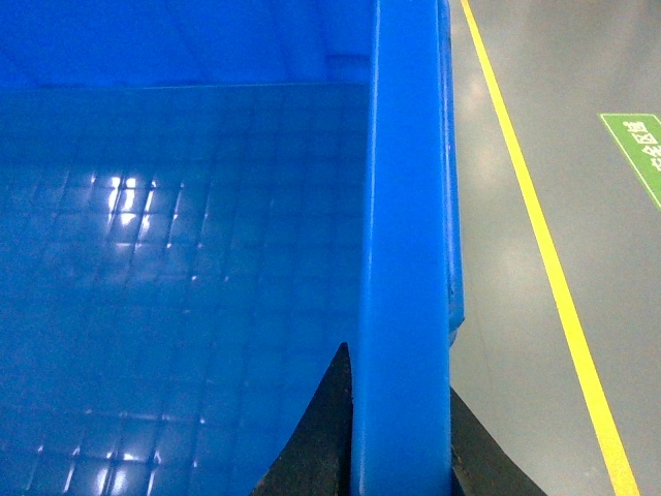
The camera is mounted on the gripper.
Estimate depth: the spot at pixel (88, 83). 307 millimetres from the camera.
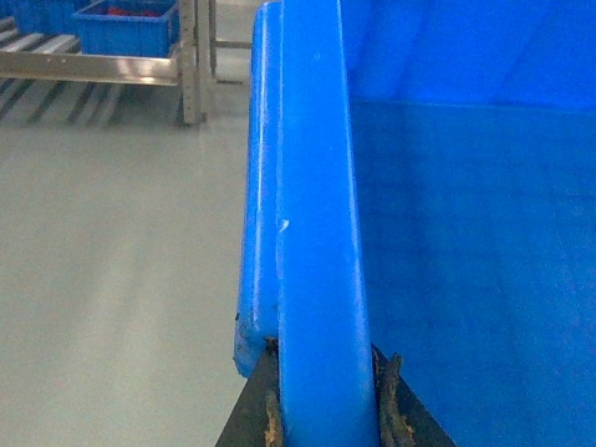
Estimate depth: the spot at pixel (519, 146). 315 millimetres from the camera.
